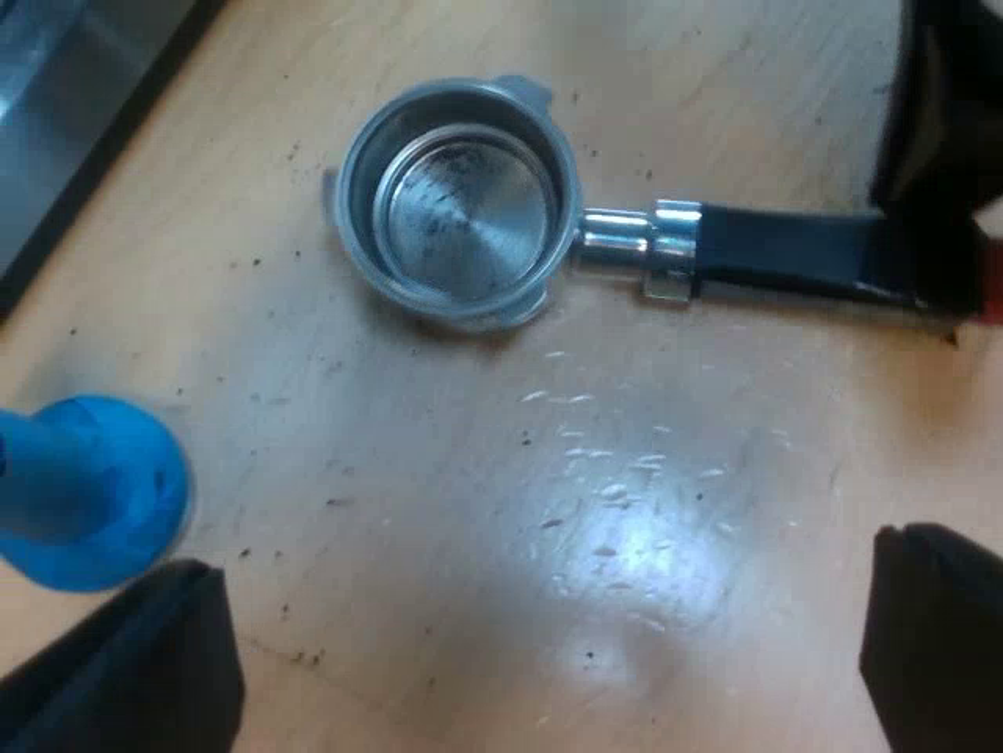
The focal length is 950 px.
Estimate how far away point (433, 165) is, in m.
0.27
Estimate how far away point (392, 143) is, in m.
0.26
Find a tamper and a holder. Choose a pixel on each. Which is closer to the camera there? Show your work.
Tamper: at (85, 494), depth ≈ 21.7 cm
Holder: at (455, 204), depth ≈ 26.8 cm
Comparison: 21.7 < 26.8
Closer: tamper
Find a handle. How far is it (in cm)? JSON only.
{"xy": [784, 251], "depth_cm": 24.8}
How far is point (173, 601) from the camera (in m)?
0.10
